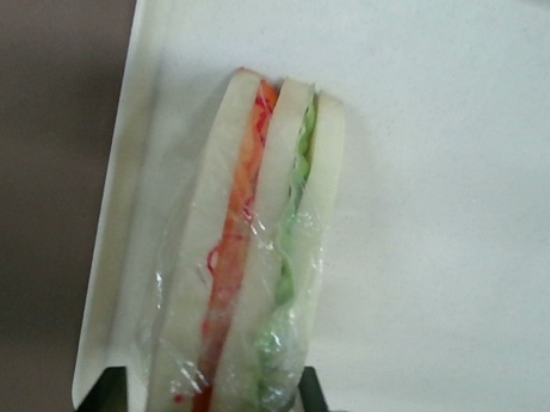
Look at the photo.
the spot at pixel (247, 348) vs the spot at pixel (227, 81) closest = the spot at pixel (247, 348)
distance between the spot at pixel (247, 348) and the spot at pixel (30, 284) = 14.7 cm
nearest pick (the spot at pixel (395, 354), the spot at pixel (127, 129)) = the spot at pixel (127, 129)
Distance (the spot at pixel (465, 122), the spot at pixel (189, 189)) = 12.5 cm
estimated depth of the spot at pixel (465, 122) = 20.0 cm
